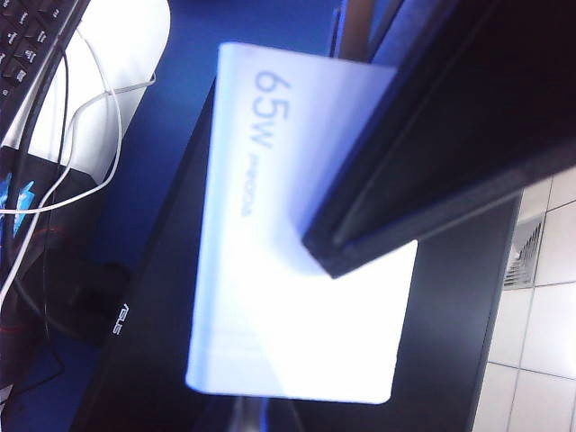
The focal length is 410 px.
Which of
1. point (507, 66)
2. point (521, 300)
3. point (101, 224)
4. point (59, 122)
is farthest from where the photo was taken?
point (521, 300)

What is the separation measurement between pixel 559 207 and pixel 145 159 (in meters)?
2.92

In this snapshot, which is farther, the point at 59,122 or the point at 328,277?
the point at 59,122

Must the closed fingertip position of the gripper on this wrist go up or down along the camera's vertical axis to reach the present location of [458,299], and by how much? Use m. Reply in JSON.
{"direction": "down", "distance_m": 0.048}

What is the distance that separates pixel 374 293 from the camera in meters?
0.09

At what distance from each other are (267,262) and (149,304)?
38.8 centimetres

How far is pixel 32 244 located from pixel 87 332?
120 millimetres

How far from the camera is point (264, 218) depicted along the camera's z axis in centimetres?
8.3

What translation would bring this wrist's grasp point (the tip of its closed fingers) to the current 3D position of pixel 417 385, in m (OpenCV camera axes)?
(0.129, 0.128, 0.302)

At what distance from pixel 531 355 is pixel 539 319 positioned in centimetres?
22.5

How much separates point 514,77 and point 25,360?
603 mm

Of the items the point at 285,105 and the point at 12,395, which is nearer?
the point at 285,105

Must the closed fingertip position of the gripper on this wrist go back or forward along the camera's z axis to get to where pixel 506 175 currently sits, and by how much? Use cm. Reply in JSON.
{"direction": "back", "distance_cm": 2.0}

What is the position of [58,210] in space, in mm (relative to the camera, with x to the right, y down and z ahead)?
(-276, -5, 485)

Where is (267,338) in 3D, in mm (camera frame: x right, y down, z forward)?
(-5, 26, 87)

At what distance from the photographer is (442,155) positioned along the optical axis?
0.250 feet

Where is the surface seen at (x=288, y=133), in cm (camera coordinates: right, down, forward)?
(-0.1, -1.6, 8.1)

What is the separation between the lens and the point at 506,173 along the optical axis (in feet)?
0.25

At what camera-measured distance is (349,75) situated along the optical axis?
80mm

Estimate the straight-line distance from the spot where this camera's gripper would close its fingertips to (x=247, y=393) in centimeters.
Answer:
0.8

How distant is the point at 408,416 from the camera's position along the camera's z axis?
391mm

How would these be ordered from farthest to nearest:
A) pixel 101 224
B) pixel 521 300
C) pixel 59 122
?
pixel 521 300 > pixel 101 224 > pixel 59 122

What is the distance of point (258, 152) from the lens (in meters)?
0.08

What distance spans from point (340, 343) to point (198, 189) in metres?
0.40

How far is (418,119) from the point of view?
2.88 inches

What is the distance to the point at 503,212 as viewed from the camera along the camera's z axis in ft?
1.43

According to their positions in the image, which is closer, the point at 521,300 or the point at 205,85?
the point at 205,85
